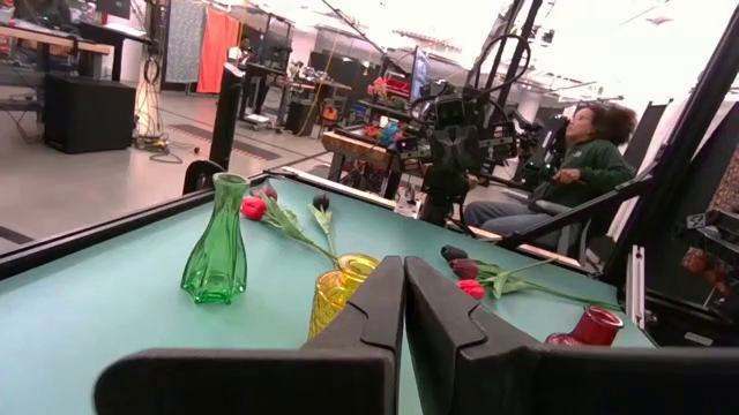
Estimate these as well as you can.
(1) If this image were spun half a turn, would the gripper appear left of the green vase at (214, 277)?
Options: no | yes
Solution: yes
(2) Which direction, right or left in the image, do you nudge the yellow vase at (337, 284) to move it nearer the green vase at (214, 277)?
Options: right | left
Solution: left
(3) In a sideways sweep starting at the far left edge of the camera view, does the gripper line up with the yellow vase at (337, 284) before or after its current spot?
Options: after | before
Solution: before
